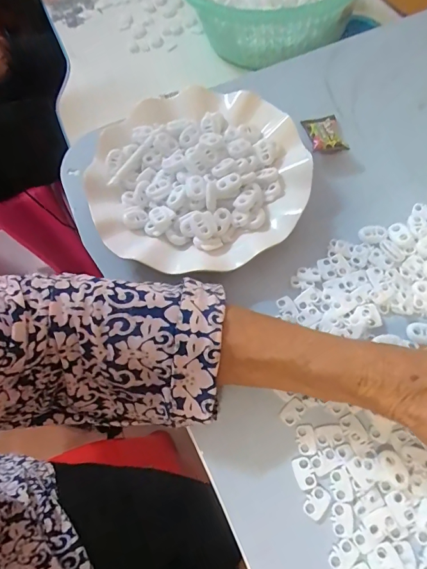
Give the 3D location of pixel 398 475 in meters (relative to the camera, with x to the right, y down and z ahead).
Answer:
(0.113, 0.117, 0.237)

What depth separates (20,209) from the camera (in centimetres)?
78.9

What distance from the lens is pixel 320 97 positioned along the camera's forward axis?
0.377m

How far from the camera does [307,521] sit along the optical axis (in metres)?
0.235

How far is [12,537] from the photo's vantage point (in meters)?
0.310

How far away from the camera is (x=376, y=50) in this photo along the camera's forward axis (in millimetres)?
403

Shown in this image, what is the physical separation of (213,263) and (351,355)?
120 mm

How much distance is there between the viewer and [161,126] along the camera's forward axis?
35.0 cm

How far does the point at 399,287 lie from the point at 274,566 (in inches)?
8.00

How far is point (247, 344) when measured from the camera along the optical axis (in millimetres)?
229

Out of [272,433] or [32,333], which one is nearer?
[32,333]

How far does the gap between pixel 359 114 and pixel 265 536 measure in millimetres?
359

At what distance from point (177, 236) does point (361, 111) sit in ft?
0.734

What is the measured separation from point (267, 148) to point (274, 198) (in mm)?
46

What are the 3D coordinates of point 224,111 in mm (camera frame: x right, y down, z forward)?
(10, -160, 359)

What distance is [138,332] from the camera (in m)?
0.237

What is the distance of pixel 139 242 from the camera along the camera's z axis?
12.08 inches

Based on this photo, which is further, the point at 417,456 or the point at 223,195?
the point at 223,195

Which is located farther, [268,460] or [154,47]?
[154,47]

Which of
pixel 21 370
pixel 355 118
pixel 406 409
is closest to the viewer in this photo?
pixel 406 409

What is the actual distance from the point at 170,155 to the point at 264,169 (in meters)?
0.082

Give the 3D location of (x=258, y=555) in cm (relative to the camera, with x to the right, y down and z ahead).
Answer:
(2.7, 16.1, 23.1)

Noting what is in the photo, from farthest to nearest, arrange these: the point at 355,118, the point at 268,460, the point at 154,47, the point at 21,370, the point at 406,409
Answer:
the point at 154,47
the point at 355,118
the point at 268,460
the point at 21,370
the point at 406,409
